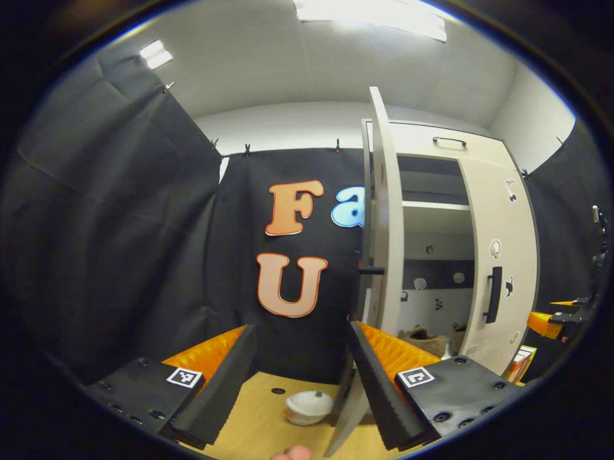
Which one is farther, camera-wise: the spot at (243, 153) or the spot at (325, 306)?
spot at (243, 153)
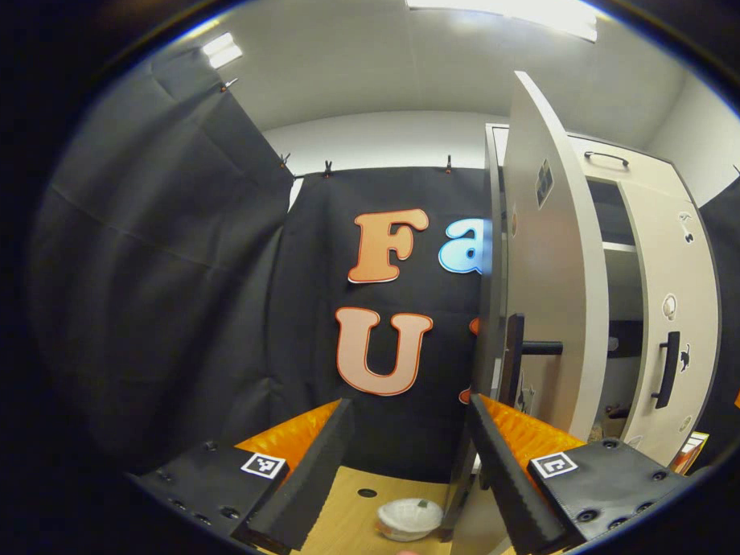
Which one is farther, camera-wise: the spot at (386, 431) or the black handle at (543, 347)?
spot at (386, 431)
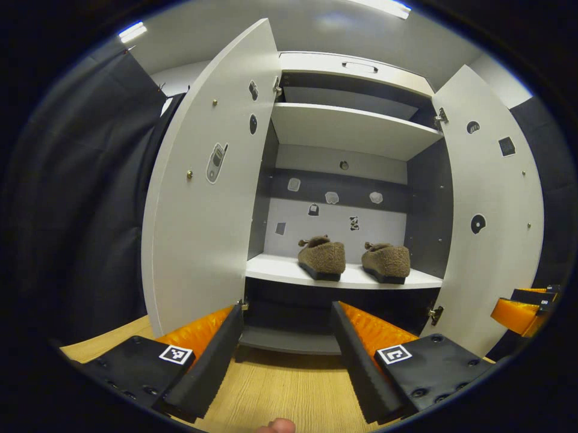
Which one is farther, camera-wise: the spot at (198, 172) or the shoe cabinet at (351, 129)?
shoe cabinet at (351, 129)
